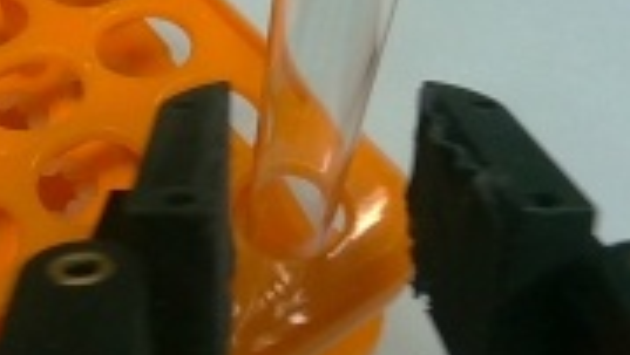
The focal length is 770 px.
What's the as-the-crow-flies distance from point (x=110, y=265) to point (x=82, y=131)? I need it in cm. 6.2
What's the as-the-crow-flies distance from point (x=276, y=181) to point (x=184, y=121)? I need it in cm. 1.3
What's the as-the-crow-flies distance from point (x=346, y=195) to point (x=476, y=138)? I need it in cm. 3.6
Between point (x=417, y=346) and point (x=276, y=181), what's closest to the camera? point (x=276, y=181)
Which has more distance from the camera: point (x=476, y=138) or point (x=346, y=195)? point (x=346, y=195)
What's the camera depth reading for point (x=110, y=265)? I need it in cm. 7.0
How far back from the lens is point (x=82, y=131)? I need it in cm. 12.7
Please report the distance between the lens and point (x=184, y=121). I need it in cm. 9.1
